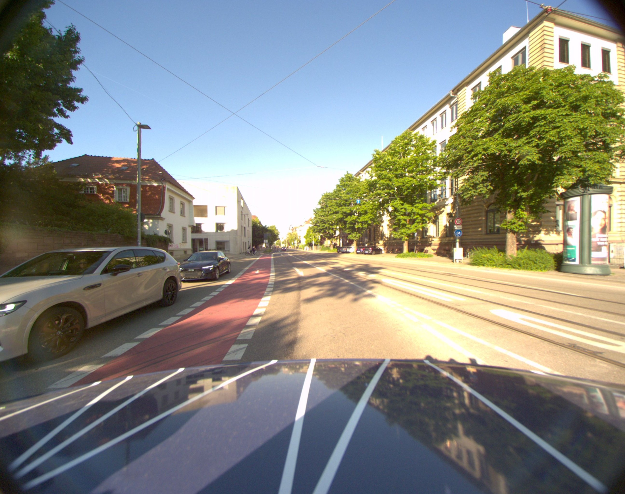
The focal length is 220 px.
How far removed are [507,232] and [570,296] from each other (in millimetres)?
9272

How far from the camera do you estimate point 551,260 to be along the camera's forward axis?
12.8 m

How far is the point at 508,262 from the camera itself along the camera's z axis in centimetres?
1399

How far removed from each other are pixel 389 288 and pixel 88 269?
343 inches

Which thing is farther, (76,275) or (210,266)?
(210,266)

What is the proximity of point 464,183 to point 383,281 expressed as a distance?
29.5 feet

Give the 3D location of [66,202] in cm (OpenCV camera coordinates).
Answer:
(-1312, -246, 1167)

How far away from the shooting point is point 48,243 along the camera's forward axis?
978cm

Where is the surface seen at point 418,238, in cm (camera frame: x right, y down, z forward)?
(1542, -159, 3226)

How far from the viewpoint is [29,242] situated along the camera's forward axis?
9.04 metres

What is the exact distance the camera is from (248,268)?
17252mm

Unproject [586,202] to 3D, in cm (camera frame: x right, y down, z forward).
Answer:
(1355, -233, 1092)

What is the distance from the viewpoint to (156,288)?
5534 mm

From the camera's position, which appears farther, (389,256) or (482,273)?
(389,256)

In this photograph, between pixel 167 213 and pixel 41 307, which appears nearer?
pixel 41 307

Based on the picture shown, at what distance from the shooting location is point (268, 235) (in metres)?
67.3

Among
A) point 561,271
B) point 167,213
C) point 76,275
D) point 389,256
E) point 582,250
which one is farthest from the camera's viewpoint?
point 389,256

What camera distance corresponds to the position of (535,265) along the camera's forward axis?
12.6 meters

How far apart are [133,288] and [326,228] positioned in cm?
5105

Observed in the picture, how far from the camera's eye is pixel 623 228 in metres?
18.9

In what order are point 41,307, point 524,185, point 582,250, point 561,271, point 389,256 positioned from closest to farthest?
point 41,307, point 582,250, point 561,271, point 524,185, point 389,256

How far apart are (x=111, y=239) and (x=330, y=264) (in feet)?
49.2

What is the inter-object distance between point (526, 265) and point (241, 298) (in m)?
16.3
